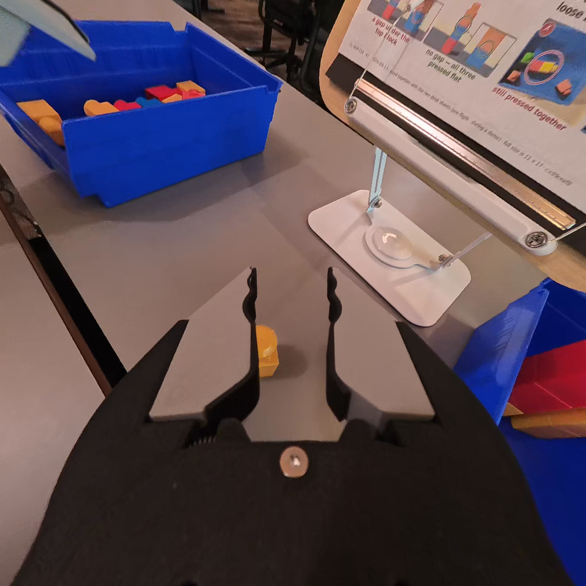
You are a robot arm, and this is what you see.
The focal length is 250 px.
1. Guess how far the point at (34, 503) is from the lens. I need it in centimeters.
16.0
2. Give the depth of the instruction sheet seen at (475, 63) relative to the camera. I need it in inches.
7.3
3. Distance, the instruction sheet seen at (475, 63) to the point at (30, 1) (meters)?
0.335
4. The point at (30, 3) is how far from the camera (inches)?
7.2
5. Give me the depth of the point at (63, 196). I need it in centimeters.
29.2
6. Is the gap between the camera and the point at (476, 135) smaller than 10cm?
no
